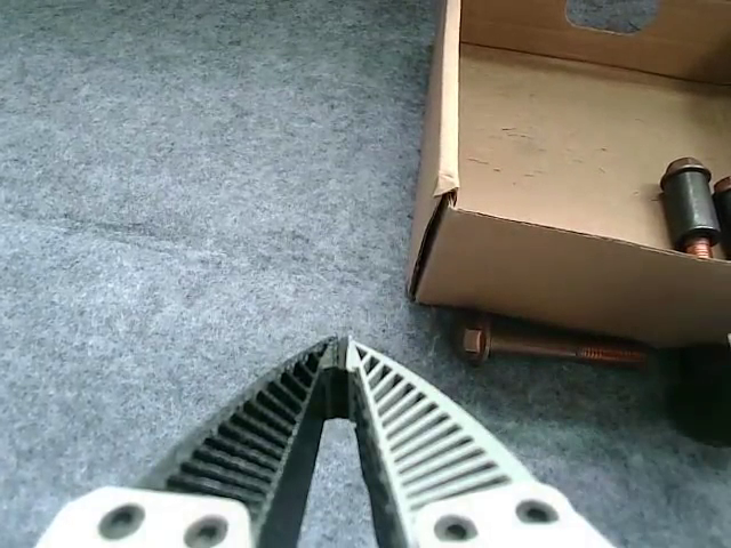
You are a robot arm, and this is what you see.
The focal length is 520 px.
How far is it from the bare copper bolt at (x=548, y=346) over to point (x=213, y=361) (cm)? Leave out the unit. 11.2
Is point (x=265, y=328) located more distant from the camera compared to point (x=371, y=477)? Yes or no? yes
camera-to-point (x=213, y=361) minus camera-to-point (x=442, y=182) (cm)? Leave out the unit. 2.6
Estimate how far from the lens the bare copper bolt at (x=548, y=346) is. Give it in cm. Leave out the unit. 17.6
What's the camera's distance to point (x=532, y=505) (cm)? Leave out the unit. 7.5
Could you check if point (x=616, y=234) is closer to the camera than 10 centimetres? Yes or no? no
